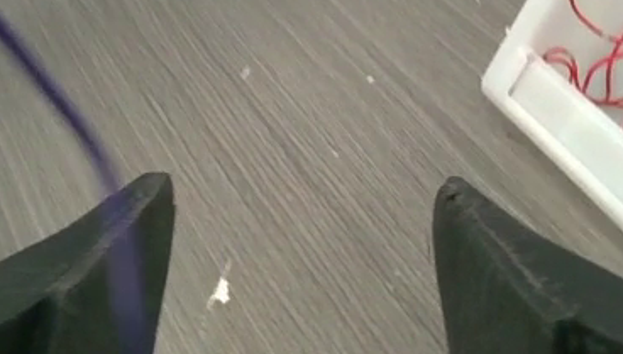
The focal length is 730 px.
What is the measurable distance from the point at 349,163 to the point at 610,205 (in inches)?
4.76

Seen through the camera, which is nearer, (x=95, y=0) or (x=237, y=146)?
(x=237, y=146)

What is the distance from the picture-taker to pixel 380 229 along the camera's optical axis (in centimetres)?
33.1

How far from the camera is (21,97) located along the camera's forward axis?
1.409 feet

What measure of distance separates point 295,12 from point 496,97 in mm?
143

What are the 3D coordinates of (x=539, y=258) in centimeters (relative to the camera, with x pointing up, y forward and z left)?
(-1.1, 9.9, -3.0)

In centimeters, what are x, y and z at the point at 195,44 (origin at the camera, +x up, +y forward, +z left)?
(7.6, 41.4, 6.6)

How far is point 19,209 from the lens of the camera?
1.278 ft

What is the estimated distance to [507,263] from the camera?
9.7 cm

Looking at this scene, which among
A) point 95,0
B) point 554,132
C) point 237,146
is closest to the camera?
point 554,132

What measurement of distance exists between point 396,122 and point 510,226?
24.5cm

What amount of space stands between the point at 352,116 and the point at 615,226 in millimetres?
130

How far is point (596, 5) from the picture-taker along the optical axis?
0.30 m

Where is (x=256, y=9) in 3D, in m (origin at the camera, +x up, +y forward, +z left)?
(0.097, 0.416, 0.032)

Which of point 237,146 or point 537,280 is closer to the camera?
point 537,280

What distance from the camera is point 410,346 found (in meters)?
0.30

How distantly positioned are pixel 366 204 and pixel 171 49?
0.513 ft

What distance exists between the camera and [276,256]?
13.29 inches

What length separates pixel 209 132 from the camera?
1.252 ft

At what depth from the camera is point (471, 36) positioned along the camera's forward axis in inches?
14.52

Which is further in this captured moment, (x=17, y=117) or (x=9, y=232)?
(x=17, y=117)

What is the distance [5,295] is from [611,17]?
290 millimetres

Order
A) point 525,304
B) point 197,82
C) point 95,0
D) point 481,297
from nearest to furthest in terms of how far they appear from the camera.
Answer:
point 525,304
point 481,297
point 197,82
point 95,0
